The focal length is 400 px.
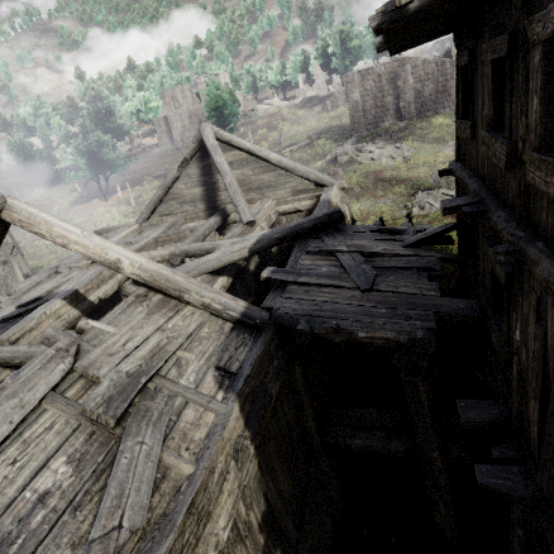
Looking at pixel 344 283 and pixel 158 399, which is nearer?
pixel 158 399

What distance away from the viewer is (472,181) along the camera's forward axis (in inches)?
272

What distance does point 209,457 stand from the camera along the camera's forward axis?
4629 mm

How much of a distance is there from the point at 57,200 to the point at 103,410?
78923mm

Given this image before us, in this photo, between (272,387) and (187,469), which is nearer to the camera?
(187,469)

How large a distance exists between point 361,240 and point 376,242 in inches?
14.0

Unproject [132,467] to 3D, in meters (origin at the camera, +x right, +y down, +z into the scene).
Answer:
(-1.50, 1.95, 4.19)

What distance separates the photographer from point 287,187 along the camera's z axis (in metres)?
15.1

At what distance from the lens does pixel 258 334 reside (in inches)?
260

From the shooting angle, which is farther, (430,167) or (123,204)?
(123,204)

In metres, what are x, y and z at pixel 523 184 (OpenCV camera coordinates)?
(2.61, -1.00, 4.40)

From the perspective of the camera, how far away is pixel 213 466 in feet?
15.2

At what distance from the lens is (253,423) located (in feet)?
18.3

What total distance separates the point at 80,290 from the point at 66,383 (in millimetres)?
6918

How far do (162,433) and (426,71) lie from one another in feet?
140

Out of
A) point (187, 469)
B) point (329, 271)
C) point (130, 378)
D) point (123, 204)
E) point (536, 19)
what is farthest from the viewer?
point (123, 204)

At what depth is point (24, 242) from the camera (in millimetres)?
47901

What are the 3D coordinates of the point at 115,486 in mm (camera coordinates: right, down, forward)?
(-1579, 2031, 3972)

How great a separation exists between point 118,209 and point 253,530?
5206cm

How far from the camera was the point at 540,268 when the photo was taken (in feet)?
12.2

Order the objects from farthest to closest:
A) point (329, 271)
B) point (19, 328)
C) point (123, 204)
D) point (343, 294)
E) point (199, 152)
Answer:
point (123, 204)
point (199, 152)
point (19, 328)
point (329, 271)
point (343, 294)

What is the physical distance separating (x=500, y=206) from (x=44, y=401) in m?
6.13

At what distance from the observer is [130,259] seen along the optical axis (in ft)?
22.2
